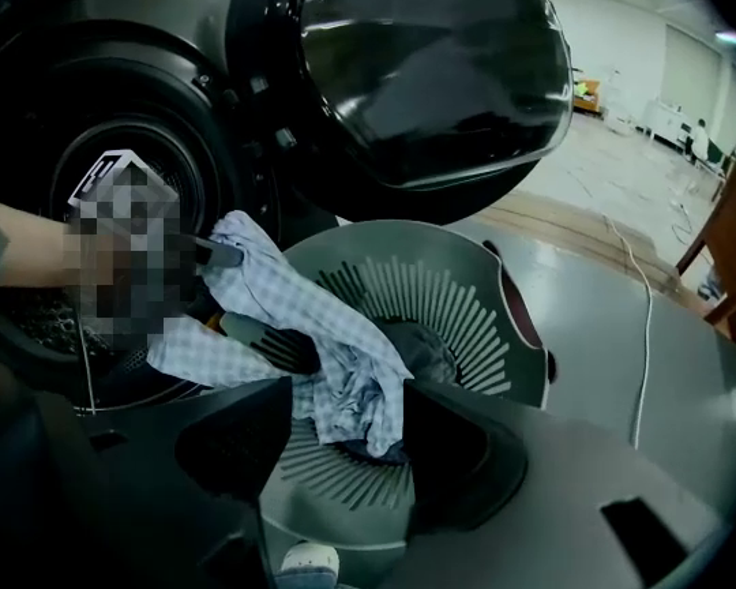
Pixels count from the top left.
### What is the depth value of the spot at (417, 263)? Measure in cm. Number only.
29.1

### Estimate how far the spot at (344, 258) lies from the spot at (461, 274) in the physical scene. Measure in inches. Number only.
6.7

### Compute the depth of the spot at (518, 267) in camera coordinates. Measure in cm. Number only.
49.5

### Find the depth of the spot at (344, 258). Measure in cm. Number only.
31.4

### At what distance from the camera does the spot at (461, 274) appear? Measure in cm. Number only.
24.7

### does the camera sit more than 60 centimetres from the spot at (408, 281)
No.

